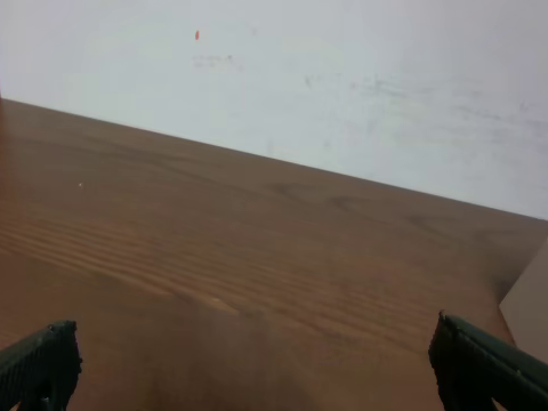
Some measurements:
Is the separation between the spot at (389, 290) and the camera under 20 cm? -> no
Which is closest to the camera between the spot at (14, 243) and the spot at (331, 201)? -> the spot at (14, 243)
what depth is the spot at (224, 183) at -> about 52.2 cm
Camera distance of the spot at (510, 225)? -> about 58.3 cm
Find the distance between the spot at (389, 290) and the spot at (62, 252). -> about 33.0 cm
